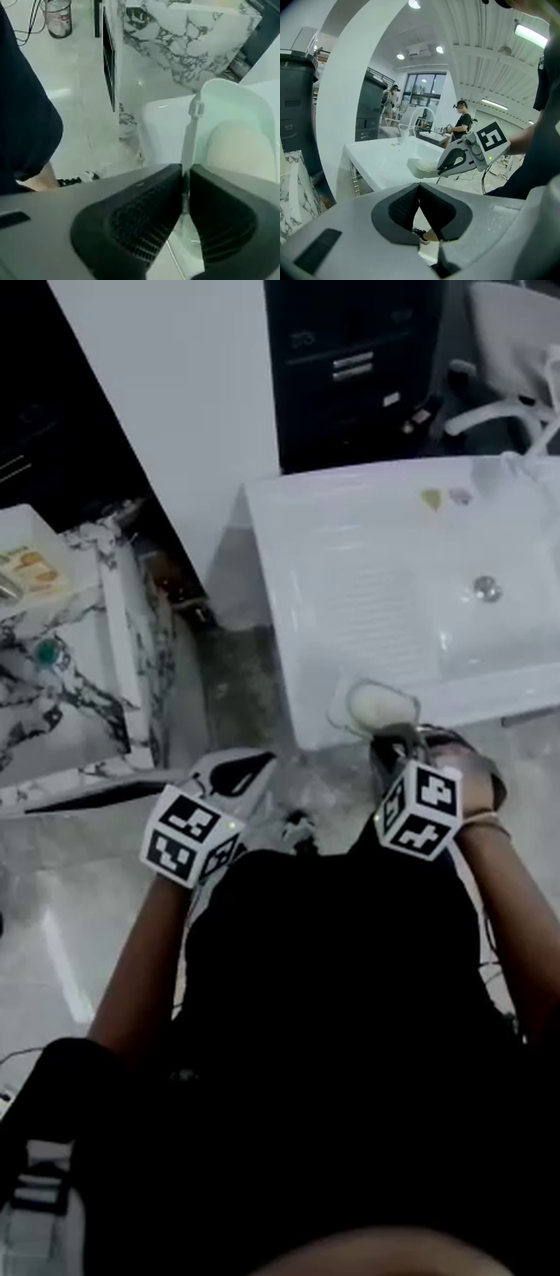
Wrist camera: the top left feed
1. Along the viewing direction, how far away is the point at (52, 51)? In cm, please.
116.4 cm
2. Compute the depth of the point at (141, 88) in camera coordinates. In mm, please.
597 mm
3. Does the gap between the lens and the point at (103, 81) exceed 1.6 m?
No
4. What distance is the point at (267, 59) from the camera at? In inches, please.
16.6 in
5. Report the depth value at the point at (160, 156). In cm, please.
21.1 cm
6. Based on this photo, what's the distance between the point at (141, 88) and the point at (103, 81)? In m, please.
0.612 m
